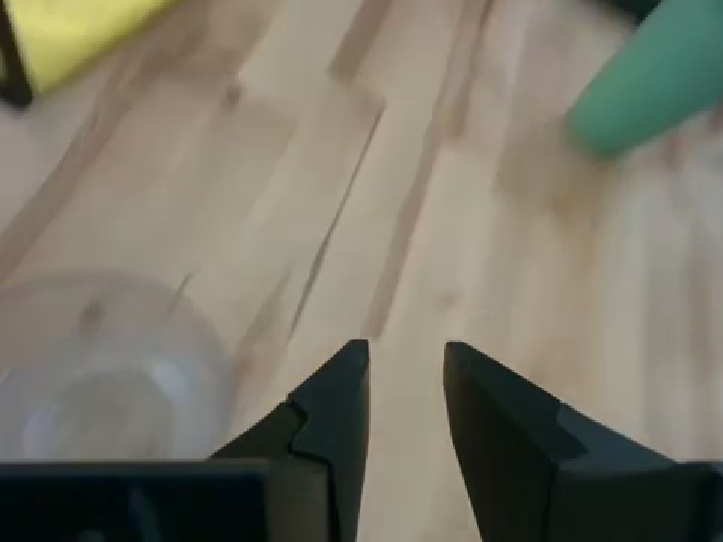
camera to the cup at pixel (674, 76) longer than camera to the point at (378, 27)?

no

So which is further, the point at (76, 50) or the point at (520, 371)?

the point at (520, 371)

depth of the point at (158, 131)

~0.255 m

Give the depth of the point at (586, 330) relative to the camera.

~0.317 m

